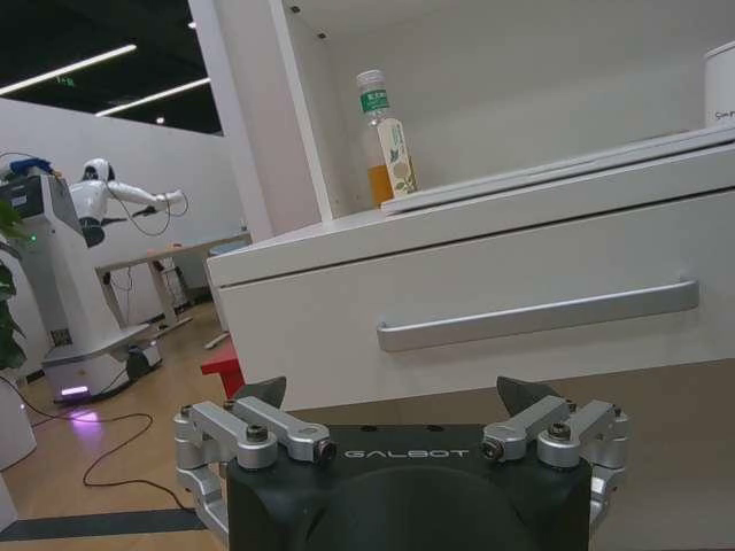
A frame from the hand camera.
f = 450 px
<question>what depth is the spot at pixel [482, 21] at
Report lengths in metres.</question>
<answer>0.798 metres</answer>
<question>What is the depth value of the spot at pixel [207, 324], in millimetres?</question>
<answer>3932 millimetres</answer>
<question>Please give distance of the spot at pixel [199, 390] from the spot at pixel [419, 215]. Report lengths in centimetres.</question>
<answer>225.1 centimetres</answer>
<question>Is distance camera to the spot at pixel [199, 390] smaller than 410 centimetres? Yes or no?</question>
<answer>yes</answer>
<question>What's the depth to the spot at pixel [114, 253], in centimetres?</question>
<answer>407.9 centimetres</answer>
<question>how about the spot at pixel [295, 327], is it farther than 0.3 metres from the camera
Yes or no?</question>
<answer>yes</answer>
